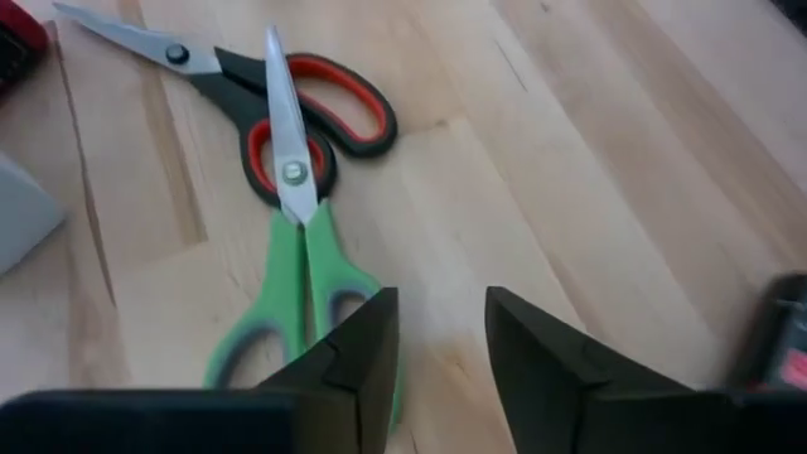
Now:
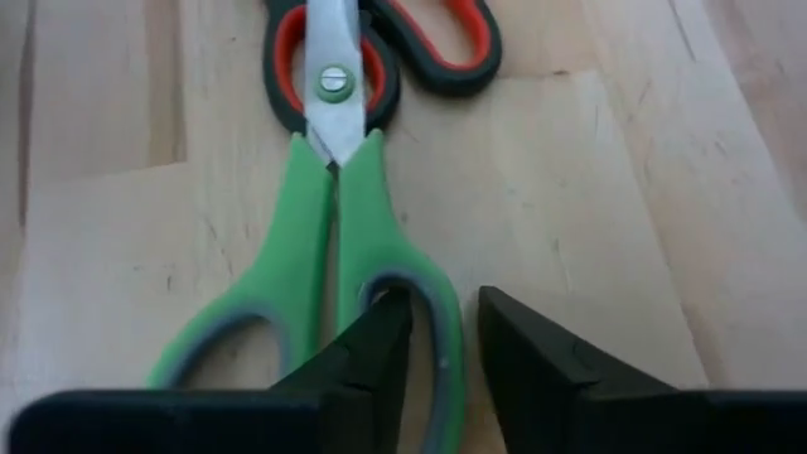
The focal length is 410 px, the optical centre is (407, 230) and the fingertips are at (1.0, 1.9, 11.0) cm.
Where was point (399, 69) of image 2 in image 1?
[331, 147]
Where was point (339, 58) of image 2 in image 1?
[295, 156]
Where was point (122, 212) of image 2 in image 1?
[176, 281]
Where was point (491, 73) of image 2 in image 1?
[393, 136]
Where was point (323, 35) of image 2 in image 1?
[283, 143]
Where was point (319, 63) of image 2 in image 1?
[283, 161]
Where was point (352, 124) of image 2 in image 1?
[309, 197]
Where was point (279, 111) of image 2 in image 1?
[261, 194]
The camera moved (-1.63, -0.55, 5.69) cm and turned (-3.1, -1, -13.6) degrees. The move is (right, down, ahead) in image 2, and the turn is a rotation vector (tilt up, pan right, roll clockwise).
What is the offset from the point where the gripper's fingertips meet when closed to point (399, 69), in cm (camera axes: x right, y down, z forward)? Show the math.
Match in image 1: (331, 147)
Lens distortion: small
Without the rotation = (331, 147) rotated by (3.1, 1, 13.6) degrees = (362, 109)
Disparity in y = 109 - 69 = 40 px
Pixels from centre = 109 - 230 = -121 px
Depth = (focal length · move down - pixels from centre · move ahead) / disparity = (410 · (-0.55) - (-121) · 5.69) / 40 = (-225.5 - (-688.49)) / 40 = 462.99 / 40 = 11.6 cm
Right of the camera = (x - centre x) · depth / focal length = (399 - 407) · 11.6 / 410 = -0.2 cm
Down from the camera = (y - centre y) · depth / focal length = (69 - 230) · 11.6 / 410 = -4.6 cm
From the fingertips = (right, down, depth) - fingertips = (-0.2, -4.6, 11.6) - (1.0, 1.9, 11.0) = (-1.2, -6.5, 0.6) cm
Between the fingers? no
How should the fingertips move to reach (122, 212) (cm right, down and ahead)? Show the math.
Match in image 1: (176, 281)
Lens distortion: small
Without the rotation = (176, 281) rotated by (3.1, 1, 13.6) degrees = (183, 204)
Disparity in x = 183 - 122 = 61 px
Pixels from centre = 183 - 407 = -224 px
Depth = (focal length · move right - pixels from centre · move ahead) / disparity = (410 · (-1.63) - (-224) · 5.69) / 61 = (-668.3 - (-1274.56)) / 61 = 606.26 / 61 = 9.9 cm
Right of the camera = (x - centre x) · depth / focal length = (122 - 407) · 9.9 / 410 = -6.9 cm
Down from the camera = (y - centre y) · depth / focal length = (212 - 230) · 9.9 / 410 = -0.4 cm
From the fingertips = (right, down, depth) - fingertips = (-6.9, -0.4, 9.9) - (1.0, 1.9, 11.0) = (-7.9, -2.3, -1.1) cm
Between the fingers? no
